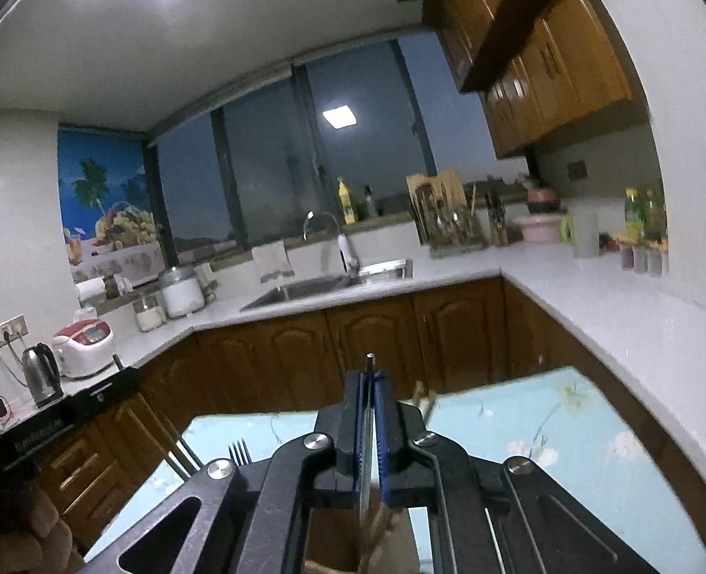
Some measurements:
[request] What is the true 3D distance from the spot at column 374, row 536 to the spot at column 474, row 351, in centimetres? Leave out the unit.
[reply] 112.9
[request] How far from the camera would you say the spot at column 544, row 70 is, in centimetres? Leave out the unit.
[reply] 69.5
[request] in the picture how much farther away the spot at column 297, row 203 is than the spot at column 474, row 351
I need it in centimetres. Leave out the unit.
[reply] 72.2
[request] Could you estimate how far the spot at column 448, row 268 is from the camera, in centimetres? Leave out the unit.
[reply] 124.2
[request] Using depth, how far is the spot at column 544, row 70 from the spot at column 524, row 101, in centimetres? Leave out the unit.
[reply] 26.3
